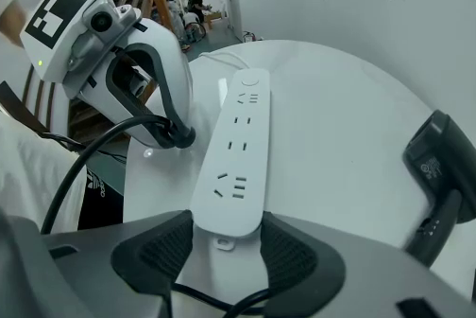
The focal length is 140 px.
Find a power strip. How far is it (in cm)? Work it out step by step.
Position in the image: (236, 146)
Edge pixels: (210, 142), (267, 160)
Apparent size = sqrt((267 - 210)^2 + (160 - 142)^2) = 60 px
True size ≈ 4.8 cm
Depth = focal length * true size / apparent size = 140 * 4.8 / 60 = 11.2 cm
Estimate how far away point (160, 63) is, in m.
0.101
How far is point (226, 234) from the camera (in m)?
0.085
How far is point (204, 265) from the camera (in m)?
0.097
